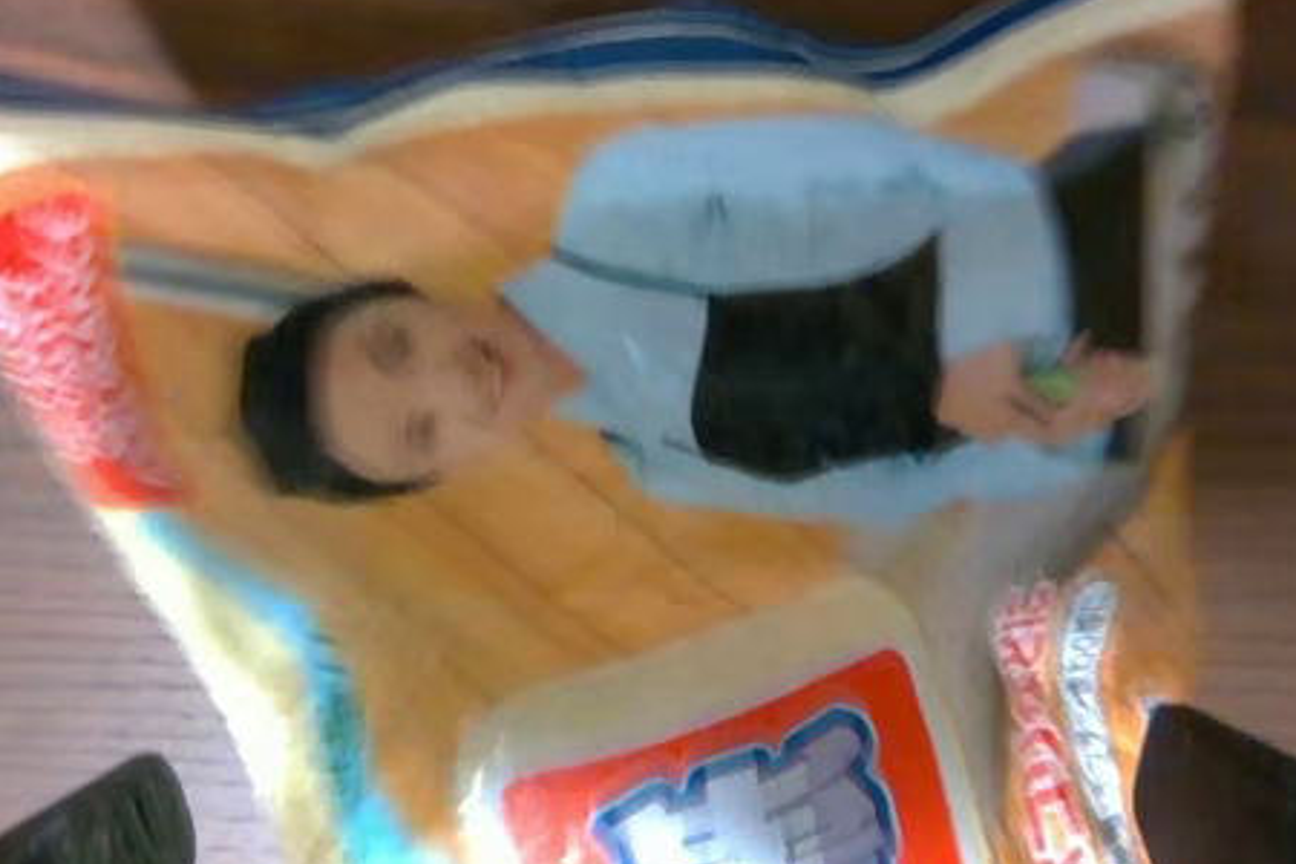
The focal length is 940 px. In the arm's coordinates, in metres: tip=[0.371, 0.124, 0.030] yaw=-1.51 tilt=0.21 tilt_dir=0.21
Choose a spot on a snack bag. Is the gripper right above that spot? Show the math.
Snack bag: at (588, 364)
Spot straight below the gripper: (635, 767)
Offset right in the image ~ -0.005 m
Offset up in the image ~ 0.043 m
Image right, in the arm's axes = (cos(yaw), sin(yaw)) = (cos(-1.51), sin(-1.51)) = (0.061, -0.998)
Image up, in the arm's axes = (-sin(yaw), cos(yaw)) = (0.998, 0.061)
Move = offset right * image right + offset up * image up = -0.005 * (0.061, -0.998) + 0.043 * (0.998, 0.061) = (0.043, 0.008) m
Goal = tip + move = (0.371, 0.124) + (0.043, 0.008) = (0.414, 0.132) m
Length of the move = sqrt(0.043**2 + 0.008**2) = 0.044 m
Lined up (within 0.02 m)? 0.044 >= 0.02, so no
